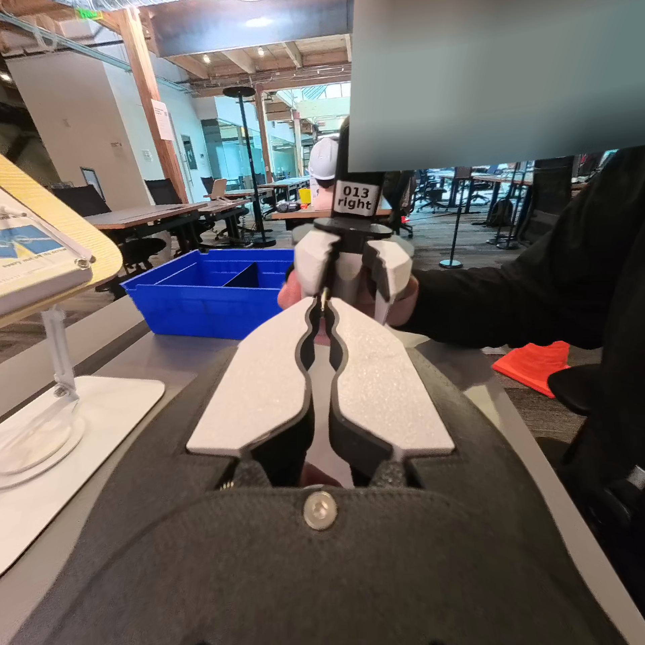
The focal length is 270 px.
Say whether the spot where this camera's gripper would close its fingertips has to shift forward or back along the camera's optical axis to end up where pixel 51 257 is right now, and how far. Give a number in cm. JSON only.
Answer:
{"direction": "forward", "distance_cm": 13.4}

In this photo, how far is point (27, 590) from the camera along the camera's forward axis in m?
0.192

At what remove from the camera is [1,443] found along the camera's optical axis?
29.6cm

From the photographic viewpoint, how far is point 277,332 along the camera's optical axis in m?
0.101

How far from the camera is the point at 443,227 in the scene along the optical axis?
4.514m

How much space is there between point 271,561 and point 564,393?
1.424 feet

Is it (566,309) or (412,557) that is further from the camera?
(566,309)

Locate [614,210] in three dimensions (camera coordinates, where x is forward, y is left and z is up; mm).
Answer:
(270, -292, 112)

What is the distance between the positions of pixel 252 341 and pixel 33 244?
1.083 ft

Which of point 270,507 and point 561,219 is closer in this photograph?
point 270,507

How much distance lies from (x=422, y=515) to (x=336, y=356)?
0.185ft

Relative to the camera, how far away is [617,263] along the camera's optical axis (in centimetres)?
27.9

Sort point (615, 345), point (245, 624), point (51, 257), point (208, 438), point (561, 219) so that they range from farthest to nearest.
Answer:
point (561, 219)
point (51, 257)
point (615, 345)
point (208, 438)
point (245, 624)

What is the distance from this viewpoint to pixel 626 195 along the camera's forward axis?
263 mm

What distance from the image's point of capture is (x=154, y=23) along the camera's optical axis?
3.427 metres

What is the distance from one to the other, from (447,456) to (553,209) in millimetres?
2833

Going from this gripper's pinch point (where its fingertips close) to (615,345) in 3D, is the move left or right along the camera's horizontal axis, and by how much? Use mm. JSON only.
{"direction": "right", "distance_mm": 268}

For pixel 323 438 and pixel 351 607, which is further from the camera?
pixel 323 438

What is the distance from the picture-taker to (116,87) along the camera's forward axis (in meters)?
4.984

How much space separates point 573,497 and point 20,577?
456 millimetres

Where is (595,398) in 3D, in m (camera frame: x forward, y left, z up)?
(0.319, -0.322, -0.090)

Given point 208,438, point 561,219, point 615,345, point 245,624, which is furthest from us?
point 561,219

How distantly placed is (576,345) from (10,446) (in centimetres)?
68.1

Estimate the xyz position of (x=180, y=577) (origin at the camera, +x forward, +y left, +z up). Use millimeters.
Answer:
(41, 22, -39)

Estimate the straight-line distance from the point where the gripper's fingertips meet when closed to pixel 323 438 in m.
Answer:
0.196

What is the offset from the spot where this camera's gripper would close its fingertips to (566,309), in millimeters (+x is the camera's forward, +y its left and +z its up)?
(191, -302, 6)

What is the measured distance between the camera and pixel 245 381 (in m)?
0.081
